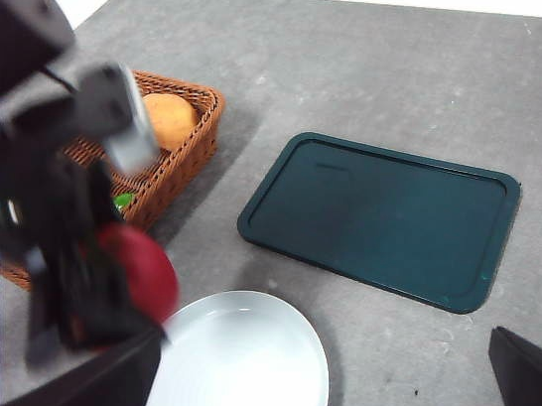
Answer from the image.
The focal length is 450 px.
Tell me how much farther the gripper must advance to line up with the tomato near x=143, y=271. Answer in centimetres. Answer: Roughly 14.2 centimetres.
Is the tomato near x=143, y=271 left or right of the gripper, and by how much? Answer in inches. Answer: Left by 4.4 inches.
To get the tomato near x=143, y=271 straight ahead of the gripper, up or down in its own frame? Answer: Down.
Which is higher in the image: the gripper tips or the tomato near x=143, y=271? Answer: The tomato near x=143, y=271.
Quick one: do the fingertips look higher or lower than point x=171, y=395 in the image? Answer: Higher.
